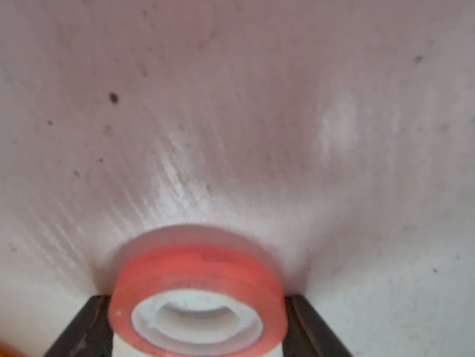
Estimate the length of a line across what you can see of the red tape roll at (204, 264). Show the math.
Actual size ≈ 4.9 cm
Edge pixels: (110, 304), (284, 304)
Size in the image = 284 - 110 = 174 px
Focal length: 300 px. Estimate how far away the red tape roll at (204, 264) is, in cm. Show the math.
Distance from the camera = focal length * actual size / size in the image = 300 * 4.9 / 174 = 8.4 cm
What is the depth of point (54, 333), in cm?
11.6
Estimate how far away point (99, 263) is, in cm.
8.9
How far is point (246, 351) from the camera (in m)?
0.094
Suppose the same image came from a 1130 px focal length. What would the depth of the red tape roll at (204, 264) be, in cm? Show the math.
Distance from the camera = focal length * actual size / size in the image = 1130 * 4.9 / 174 = 31.8 cm
